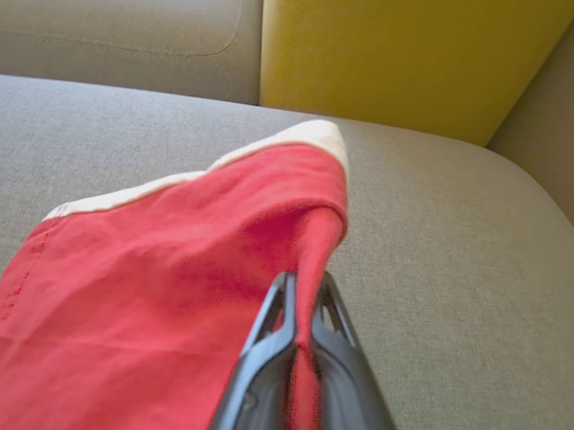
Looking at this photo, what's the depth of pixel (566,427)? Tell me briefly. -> The distance from the camera to pixel (566,427) is 20.6 centimetres.
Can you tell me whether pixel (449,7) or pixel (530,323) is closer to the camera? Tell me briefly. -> Of pixel (449,7) and pixel (530,323), the camera is closer to pixel (530,323).
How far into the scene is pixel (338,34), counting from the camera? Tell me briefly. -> The distance from the camera to pixel (338,34) is 43.5 centimetres.
